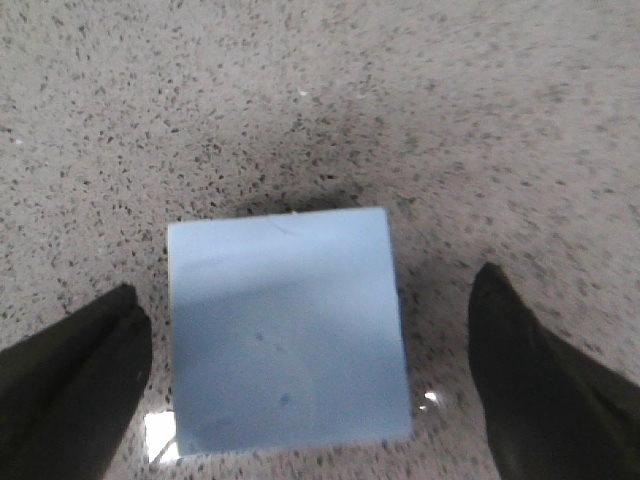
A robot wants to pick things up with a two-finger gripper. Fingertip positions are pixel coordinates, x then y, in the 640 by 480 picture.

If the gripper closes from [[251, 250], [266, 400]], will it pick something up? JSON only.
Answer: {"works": false, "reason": "too_narrow"}

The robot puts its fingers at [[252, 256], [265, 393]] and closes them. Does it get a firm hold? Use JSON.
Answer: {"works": false, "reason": "too_narrow"}

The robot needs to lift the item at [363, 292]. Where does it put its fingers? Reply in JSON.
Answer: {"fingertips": [[161, 332], [420, 309]]}

